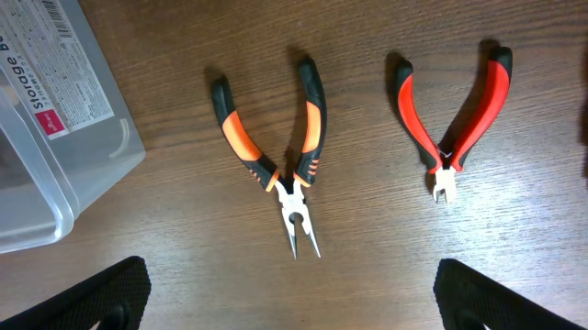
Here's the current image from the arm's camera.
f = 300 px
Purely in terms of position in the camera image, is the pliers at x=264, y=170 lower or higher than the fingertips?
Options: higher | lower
higher

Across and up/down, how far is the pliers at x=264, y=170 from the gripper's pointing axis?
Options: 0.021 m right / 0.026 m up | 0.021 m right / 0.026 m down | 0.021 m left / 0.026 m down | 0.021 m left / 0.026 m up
0.021 m left / 0.026 m down

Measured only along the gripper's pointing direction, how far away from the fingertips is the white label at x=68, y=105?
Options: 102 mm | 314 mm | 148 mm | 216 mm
102 mm

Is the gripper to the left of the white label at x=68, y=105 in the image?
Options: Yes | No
No

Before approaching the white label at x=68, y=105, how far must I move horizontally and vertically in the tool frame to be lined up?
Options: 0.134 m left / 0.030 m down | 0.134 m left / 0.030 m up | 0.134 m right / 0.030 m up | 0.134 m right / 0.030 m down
0.134 m left / 0.030 m up

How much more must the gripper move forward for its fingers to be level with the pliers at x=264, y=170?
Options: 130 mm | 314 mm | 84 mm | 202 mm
130 mm

